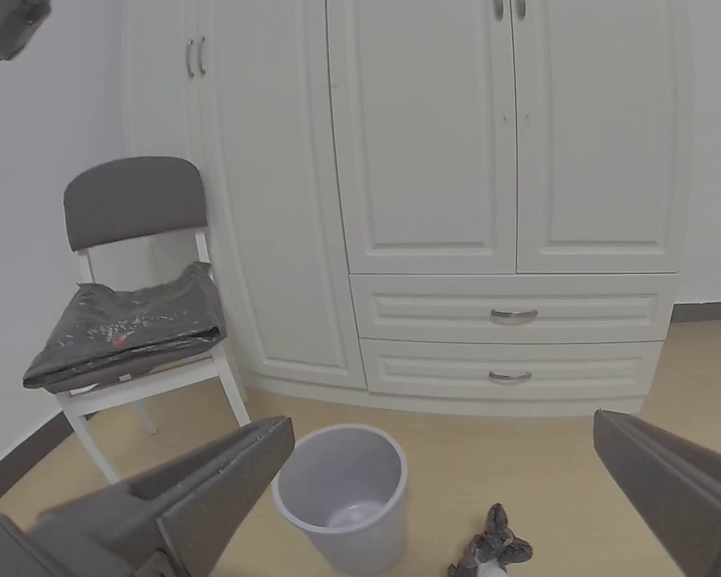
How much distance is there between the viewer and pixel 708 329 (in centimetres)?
88.3

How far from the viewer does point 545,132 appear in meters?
0.532

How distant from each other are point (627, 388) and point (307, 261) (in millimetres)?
917

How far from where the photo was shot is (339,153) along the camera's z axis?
2.315ft

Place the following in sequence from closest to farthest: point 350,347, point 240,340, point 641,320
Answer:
point 641,320 < point 350,347 < point 240,340

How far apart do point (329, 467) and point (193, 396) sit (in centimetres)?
75.4

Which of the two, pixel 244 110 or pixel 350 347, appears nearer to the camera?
pixel 244 110

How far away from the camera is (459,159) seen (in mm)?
619

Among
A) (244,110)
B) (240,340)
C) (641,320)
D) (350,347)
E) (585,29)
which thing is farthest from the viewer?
(240,340)

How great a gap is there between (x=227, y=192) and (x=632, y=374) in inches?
46.49

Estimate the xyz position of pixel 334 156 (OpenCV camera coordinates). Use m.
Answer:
(-0.065, -0.296, 0.714)

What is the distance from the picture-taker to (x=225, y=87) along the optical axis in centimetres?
74.6

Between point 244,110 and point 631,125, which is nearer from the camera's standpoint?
point 631,125

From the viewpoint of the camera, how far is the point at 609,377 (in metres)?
0.676

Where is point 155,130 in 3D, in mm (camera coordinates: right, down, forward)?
(-652, -457, 884)

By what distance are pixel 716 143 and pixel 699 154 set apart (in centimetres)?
10.1

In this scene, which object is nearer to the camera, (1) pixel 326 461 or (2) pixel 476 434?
(1) pixel 326 461

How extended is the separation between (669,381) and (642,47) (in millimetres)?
999

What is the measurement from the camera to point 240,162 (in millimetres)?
811

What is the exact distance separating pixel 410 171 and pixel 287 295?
48.0 centimetres

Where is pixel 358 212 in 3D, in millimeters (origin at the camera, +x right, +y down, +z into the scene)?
(-8, -174, 746)

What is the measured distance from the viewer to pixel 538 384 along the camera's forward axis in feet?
2.481

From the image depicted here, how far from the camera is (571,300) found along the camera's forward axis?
64.1 centimetres
